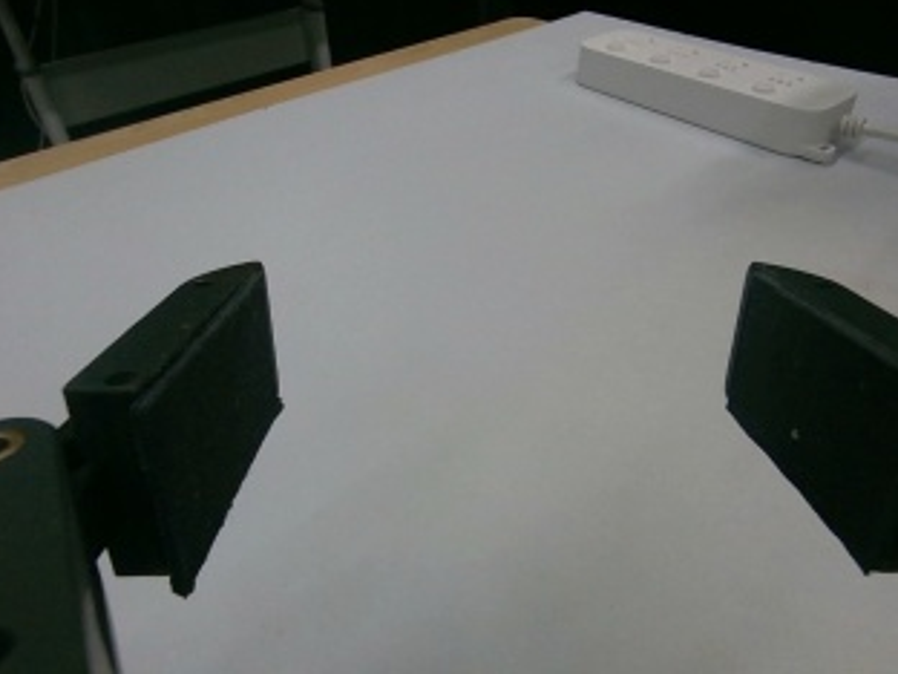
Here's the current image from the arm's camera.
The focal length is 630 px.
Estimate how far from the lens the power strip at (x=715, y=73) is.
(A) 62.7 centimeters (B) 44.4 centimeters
(B) 44.4 centimeters
